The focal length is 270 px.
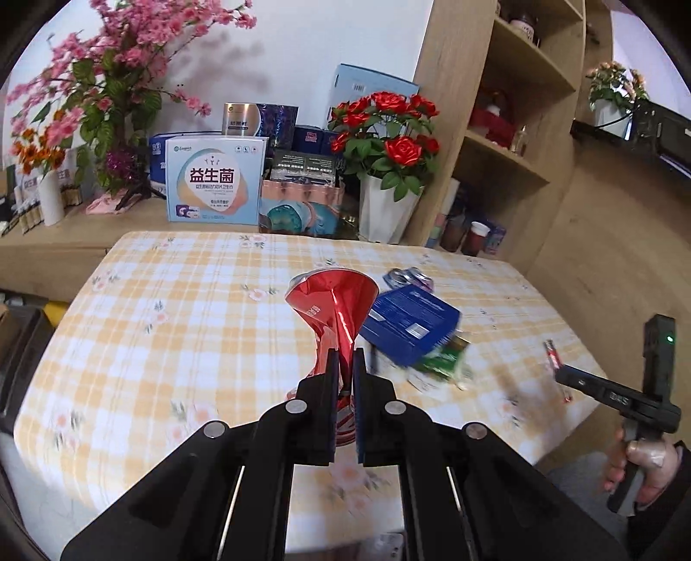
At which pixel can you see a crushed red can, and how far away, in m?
(331, 311), 0.125 m

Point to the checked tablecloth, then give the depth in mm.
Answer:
(173, 311), 350 mm

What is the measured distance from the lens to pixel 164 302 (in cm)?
35.9

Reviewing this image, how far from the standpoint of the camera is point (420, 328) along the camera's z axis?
368mm

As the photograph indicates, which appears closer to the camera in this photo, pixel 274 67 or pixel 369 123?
pixel 369 123

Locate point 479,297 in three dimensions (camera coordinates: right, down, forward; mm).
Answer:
(327, 27, 581)

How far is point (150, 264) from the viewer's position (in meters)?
0.420

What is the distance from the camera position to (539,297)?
680 millimetres

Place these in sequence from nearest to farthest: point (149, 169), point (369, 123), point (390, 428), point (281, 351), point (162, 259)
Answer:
point (390, 428) → point (281, 351) → point (162, 259) → point (369, 123) → point (149, 169)

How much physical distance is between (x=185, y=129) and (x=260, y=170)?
1.478 feet

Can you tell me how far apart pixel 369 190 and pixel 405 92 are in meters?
0.410

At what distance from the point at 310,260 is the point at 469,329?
1.146 ft

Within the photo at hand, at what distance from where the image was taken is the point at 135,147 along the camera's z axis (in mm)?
581

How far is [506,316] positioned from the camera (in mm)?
542

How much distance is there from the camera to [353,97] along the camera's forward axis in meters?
0.681

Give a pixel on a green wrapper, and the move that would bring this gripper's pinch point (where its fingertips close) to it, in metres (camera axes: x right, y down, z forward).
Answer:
(441, 360), offset (0.139, 0.071, 0.222)

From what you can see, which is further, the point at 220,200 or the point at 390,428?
the point at 220,200

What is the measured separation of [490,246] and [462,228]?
19.4 cm

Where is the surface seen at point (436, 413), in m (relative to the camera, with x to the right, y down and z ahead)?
(0.125, 0.170, 0.312)

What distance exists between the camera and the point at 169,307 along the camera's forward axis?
35.4 centimetres
